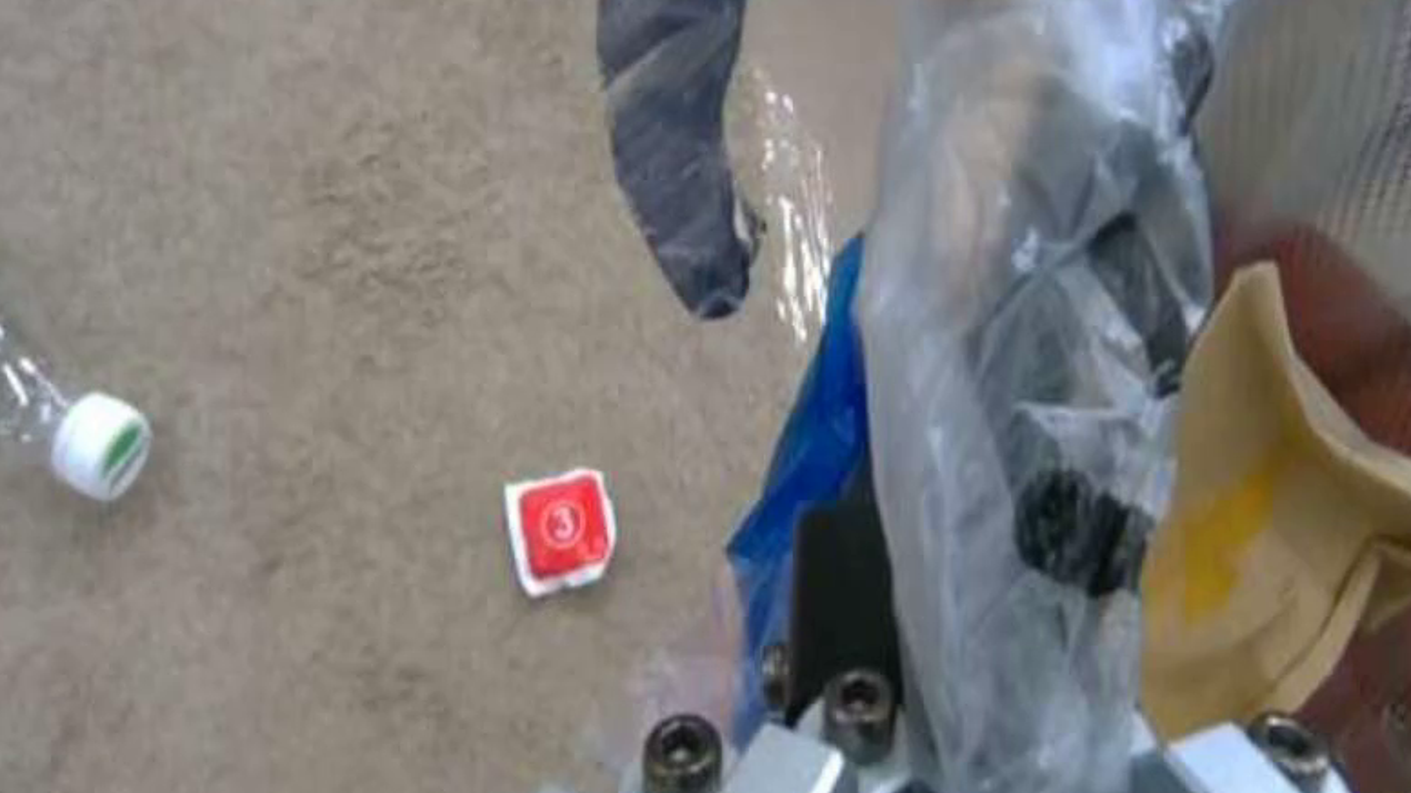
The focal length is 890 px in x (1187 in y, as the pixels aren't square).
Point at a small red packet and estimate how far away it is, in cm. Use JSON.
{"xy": [560, 515], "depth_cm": 42.9}
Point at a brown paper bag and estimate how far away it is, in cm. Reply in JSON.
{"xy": [1306, 533], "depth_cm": 18.3}
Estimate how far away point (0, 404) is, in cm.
36.5
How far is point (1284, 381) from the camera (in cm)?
17.0
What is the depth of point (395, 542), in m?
0.411
